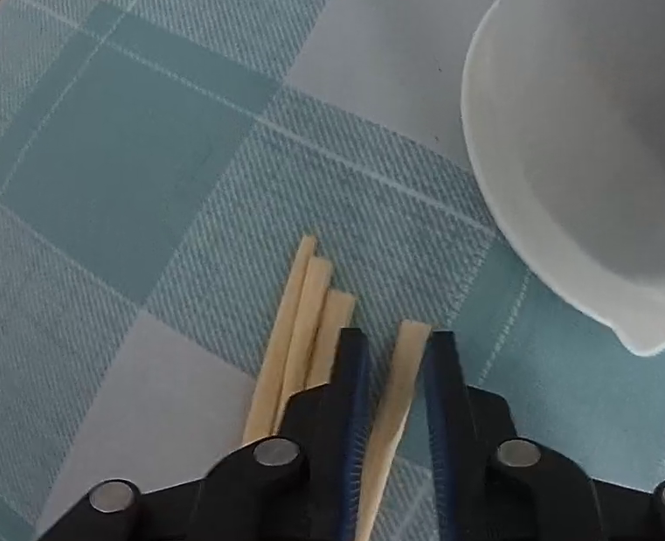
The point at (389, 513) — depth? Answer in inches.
About 4.8 in
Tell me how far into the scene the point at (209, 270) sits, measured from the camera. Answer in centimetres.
About 13.3 cm
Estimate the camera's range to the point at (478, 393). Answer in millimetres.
About 98 mm
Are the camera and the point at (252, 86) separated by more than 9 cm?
Yes
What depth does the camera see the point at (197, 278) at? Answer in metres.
About 0.133 m
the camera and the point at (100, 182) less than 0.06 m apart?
No
